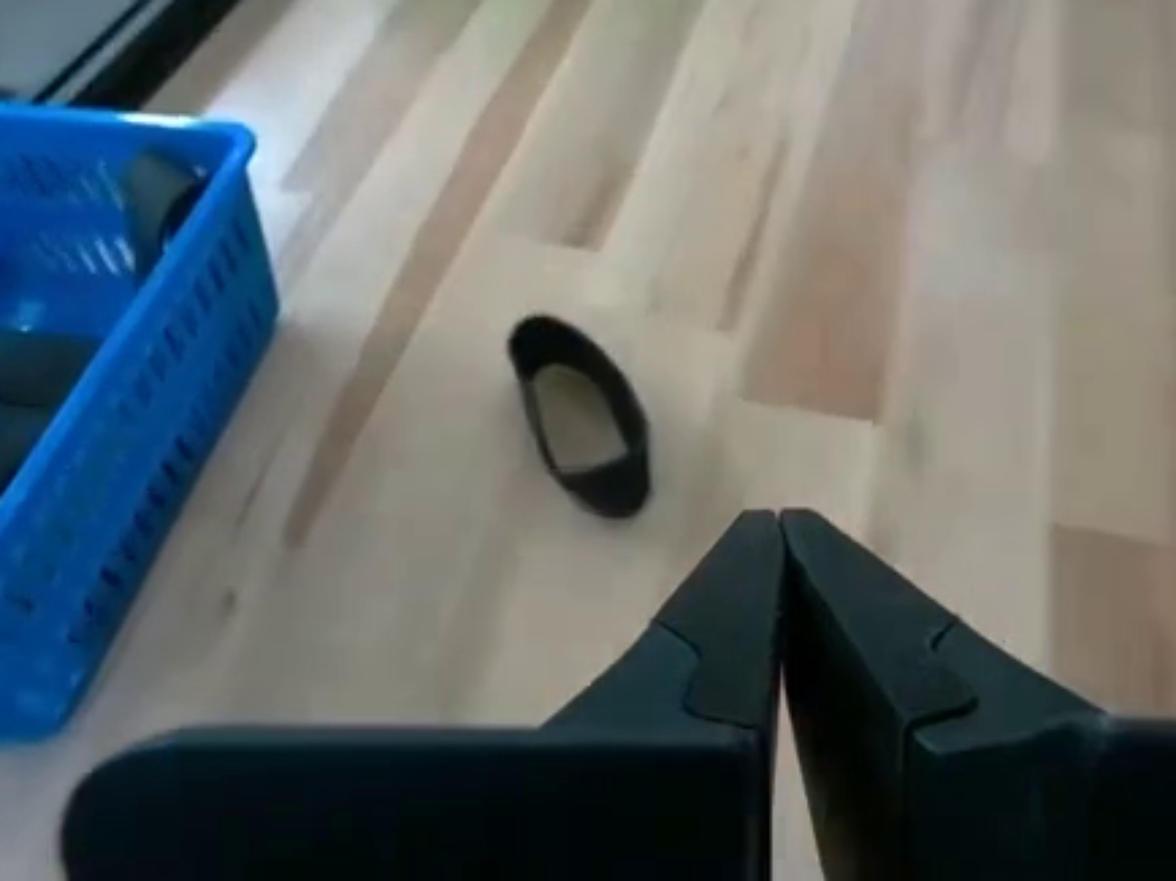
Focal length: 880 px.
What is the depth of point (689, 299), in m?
0.258
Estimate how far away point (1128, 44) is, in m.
0.322
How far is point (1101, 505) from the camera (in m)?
0.217
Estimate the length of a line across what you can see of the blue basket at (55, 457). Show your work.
Actual span ≈ 15.0 cm
Opposite edges: (55, 109), (55, 730)
Span in pixels = 730 - 109 = 621 px
